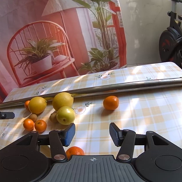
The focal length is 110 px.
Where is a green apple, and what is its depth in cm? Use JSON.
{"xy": [65, 115], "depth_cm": 25.0}
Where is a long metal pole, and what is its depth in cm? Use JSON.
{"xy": [111, 88], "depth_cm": 30.2}
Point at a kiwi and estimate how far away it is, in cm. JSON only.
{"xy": [53, 116], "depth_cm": 27.7}
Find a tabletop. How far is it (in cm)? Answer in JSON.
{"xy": [148, 114], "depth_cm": 23.7}
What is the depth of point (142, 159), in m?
0.052
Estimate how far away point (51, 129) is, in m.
0.275
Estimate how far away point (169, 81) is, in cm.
26.5
